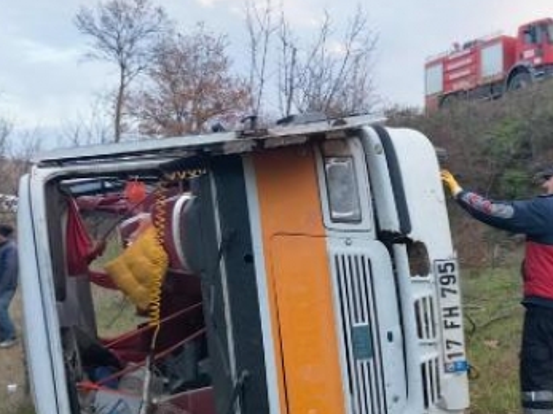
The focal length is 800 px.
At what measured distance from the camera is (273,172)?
10.6 ft

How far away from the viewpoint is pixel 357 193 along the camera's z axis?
3331mm

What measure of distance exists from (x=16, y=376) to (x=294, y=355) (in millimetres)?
5071

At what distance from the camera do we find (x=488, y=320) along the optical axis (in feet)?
28.0

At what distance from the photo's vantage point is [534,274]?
4.15 meters

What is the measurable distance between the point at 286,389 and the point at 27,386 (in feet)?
12.0

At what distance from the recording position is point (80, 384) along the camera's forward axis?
4165mm

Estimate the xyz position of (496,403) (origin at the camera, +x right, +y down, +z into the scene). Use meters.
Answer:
(1.47, 1.31, 5.26)

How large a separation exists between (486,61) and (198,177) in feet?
70.9

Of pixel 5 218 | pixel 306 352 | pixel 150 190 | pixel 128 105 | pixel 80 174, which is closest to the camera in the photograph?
pixel 306 352

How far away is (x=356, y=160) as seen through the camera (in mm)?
3332

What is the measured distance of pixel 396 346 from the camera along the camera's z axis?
3.27 m

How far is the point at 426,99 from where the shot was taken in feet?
85.0

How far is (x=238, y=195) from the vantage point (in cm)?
322

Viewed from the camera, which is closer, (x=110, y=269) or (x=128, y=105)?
(x=110, y=269)

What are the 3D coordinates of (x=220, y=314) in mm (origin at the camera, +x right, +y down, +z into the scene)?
(-225, 435, 3240)

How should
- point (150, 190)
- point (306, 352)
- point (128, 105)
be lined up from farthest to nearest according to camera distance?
point (128, 105), point (150, 190), point (306, 352)

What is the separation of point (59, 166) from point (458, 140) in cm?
1713

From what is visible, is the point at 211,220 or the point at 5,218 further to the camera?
the point at 5,218

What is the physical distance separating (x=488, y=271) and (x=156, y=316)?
34.5 feet

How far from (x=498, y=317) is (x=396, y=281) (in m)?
5.67

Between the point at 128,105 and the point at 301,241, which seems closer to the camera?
the point at 301,241

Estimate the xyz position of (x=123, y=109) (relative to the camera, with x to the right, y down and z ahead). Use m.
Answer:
(-4.83, -3.10, 25.66)
